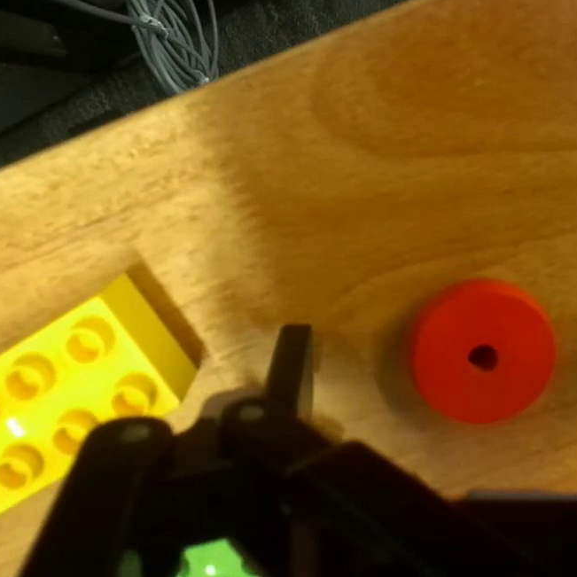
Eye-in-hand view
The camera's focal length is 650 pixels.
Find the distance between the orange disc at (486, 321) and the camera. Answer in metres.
0.155

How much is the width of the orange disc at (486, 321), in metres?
0.035

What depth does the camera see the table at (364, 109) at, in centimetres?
15.0

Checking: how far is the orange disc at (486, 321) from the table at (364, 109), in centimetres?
5.8

